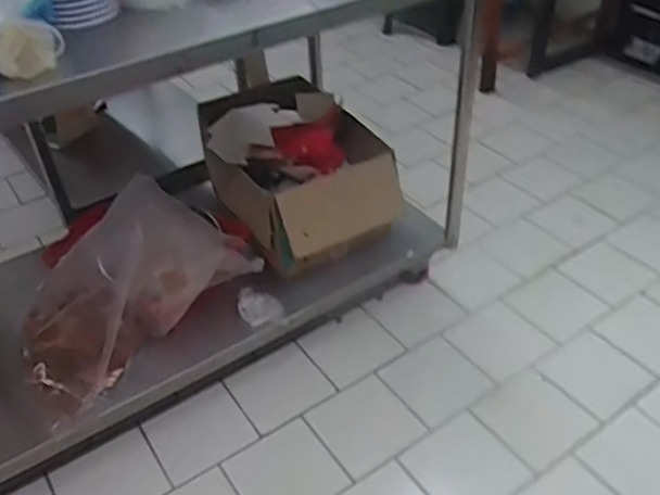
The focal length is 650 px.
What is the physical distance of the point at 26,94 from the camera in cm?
82.6

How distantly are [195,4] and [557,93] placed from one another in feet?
4.993

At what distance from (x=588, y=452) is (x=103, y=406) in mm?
930

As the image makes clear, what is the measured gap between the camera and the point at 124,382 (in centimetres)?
123.9

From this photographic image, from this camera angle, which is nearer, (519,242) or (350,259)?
(350,259)

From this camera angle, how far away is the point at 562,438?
1278 mm

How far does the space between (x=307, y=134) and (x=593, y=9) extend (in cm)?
156.8

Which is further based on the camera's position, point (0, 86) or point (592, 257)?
point (592, 257)

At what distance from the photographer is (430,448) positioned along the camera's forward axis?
1299mm

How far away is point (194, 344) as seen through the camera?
1.292 meters

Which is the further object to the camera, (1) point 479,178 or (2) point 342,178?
(1) point 479,178

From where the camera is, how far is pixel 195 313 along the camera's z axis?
128.0cm

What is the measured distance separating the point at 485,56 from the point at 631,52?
60.2 cm

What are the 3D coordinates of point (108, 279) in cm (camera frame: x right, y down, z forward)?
(-42.8, 6.2, 124.8)

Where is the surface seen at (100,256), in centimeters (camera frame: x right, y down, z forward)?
(-42.9, 1.7, 121.0)

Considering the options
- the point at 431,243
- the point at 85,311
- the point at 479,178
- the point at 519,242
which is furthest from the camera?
the point at 479,178

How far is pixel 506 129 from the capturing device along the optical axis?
197.3 centimetres

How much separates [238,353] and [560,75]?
158.1 cm

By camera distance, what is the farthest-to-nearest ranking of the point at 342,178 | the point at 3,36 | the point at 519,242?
the point at 519,242
the point at 342,178
the point at 3,36

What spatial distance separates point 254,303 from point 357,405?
31.0 centimetres

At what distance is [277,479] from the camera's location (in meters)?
1.255

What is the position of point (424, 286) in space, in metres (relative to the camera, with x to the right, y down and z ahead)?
(0.234, 0.095, 1.597)

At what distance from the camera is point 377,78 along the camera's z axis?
2303 mm
